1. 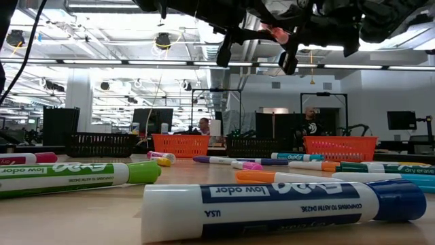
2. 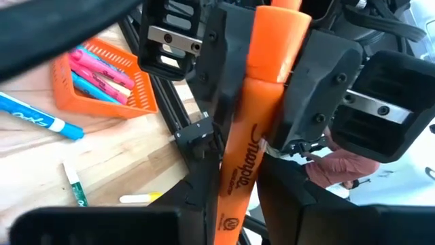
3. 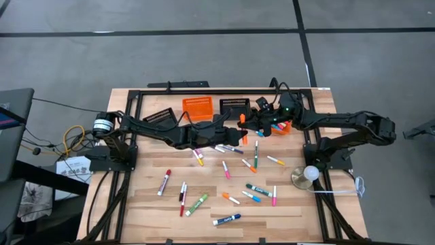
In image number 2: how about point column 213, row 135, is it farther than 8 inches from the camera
Yep

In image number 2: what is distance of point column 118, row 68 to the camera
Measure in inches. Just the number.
15.5

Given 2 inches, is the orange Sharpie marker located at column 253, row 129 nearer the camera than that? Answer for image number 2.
Nope

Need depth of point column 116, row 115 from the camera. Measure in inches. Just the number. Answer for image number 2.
14.3

